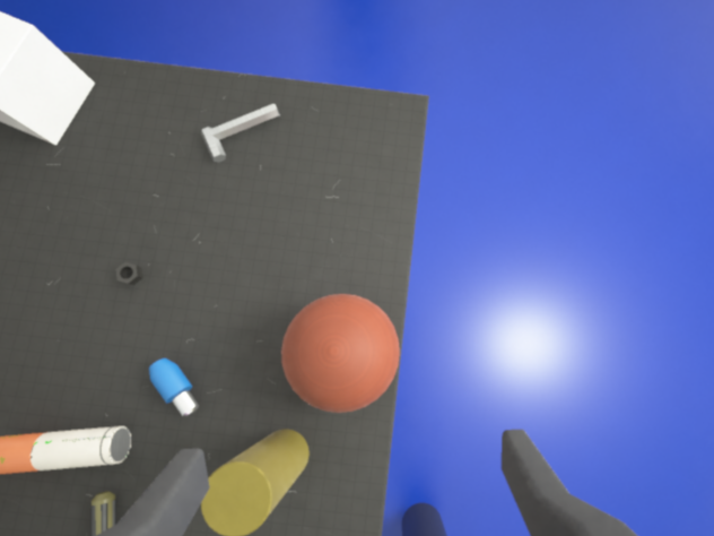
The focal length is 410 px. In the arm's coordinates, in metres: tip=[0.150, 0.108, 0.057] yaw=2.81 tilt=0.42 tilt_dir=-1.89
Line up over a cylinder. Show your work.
Cylinder: at (253, 483)
Spot straight below the gripper: (374, 402)
Offset right in the image: about -0.050 m
Offset up in the image: about -0.023 m
Image right, in the arm's axes = (cos(yaw), sin(yaw)) = (cos(2.81), sin(2.81)) = (-0.946, 0.326)
Image up, in the arm's axes = (-sin(yaw), cos(yaw)) = (-0.326, -0.946)
Move = offset right * image right + offset up * image up = -0.050 * (-0.946, 0.326) + (-0.023) * (-0.326, -0.946) = (0.055, 0.005) m
New position = tip + move = (0.150, 0.108) + (0.055, 0.005) = (0.205, 0.113) m
Distance to move = sqrt(0.055^2 + 0.005^2) = 0.055 m
Lined up already (within 0.02 m)? 0.055 >= 0.02, so no
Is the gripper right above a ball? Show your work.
Ball: at (340, 353)
Spot straight below the gripper: (374, 402)
Offset right in the image: about -0.013 m
Offset up in the image: about 0.031 m
Image right, in the arm's axes = (cos(yaw), sin(yaw)) = (cos(2.81), sin(2.81)) = (-0.946, 0.326)
Image up, in the arm's axes = (-sin(yaw), cos(yaw)) = (-0.326, -0.946)
Move = offset right * image right + offset up * image up = -0.013 * (-0.946, 0.326) + 0.031 * (-0.326, -0.946) = (0.002, -0.034) m
New position = tip + move = (0.150, 0.108) + (0.002, -0.034) = (0.152, 0.074) m
Distance to move = sqrt(0.002^2 + (-0.034)^2) = 0.034 m
Lined up (within 0.02 m)? 0.034 >= 0.02, so no
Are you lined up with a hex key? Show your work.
Hex key: at (235, 128)
Spot straight below the gripper: (374, 402)
Offset right in the image: about -0.089 m
Offset up in the image: about 0.191 m
Image right, in the arm's axes = (cos(yaw), sin(yaw)) = (cos(2.81), sin(2.81)) = (-0.946, 0.326)
Image up, in the arm's axes = (-sin(yaw), cos(yaw)) = (-0.326, -0.946)
Move = offset right * image right + offset up * image up = -0.089 * (-0.946, 0.326) + 0.191 * (-0.326, -0.946) = (0.022, -0.210) m
New position = tip + move = (0.150, 0.108) + (0.022, -0.210) = (0.172, -0.102) m
Distance to move = sqrt(0.022^2 + (-0.210)^2) = 0.211 m
Lined up (within 0.02 m)? 0.211 >= 0.02, so no
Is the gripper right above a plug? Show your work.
Plug: at (173, 386)
Spot straight below the gripper: (374, 402)
Offset right in the image: about -0.120 m
Offset up in the image: about 0.018 m
Image right, in the arm's axes = (cos(yaw), sin(yaw)) = (cos(2.81), sin(2.81)) = (-0.946, 0.326)
Image up, in the arm's axes = (-sin(yaw), cos(yaw)) = (-0.326, -0.946)
Move = offset right * image right + offset up * image up = -0.120 * (-0.946, 0.326) + 0.018 * (-0.326, -0.946) = (0.108, -0.056) m
New position = tip + move = (0.150, 0.108) + (0.108, -0.056) = (0.258, 0.052) m
Distance to move = sqrt(0.108^2 + (-0.056)^2) = 0.122 m
Lined up (within 0.02 m)? 0.122 >= 0.02, so no
